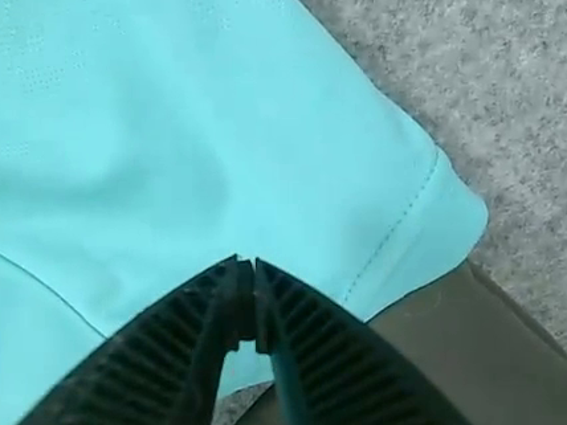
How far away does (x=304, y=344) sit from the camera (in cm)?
10.6

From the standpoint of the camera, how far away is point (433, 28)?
18.2 cm

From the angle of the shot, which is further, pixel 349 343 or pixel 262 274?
pixel 262 274

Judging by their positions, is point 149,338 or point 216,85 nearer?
point 149,338

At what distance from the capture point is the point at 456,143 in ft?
0.64

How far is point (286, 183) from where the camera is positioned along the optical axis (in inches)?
7.27

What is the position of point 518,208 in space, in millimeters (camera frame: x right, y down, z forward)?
(81, -1, 206)

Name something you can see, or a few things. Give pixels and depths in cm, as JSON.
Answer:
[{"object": "olive fabric", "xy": [510, 416], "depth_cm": 21.3}]

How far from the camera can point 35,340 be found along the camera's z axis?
0.20 metres

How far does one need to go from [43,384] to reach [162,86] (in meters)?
0.11

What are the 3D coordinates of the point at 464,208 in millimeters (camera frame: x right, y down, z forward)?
(55, -1, 183)

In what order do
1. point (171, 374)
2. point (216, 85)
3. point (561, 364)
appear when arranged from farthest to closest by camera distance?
point (561, 364) > point (216, 85) > point (171, 374)

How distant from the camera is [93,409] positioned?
0.296ft

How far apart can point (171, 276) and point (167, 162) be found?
3.8 centimetres

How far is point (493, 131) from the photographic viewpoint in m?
0.20

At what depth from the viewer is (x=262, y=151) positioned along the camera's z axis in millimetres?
182

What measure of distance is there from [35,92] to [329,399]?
132 mm

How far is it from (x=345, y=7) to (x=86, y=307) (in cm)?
12.6
